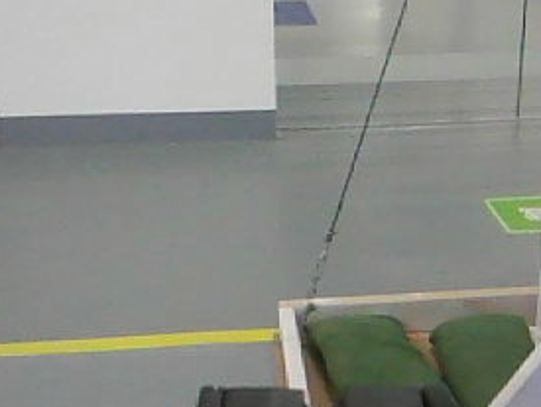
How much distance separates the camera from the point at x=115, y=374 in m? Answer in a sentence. The estimated depth of the point at x=115, y=374 from the camera is 2.0 metres.
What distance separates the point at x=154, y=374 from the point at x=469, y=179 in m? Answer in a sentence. In the real scene, the point at x=154, y=374 and the point at x=469, y=179 are separated by 1.4 metres, point to point.
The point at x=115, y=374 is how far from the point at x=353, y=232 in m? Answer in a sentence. In the real scene, the point at x=353, y=232 and the point at x=115, y=374 are separated by 0.9 metres, point to point.
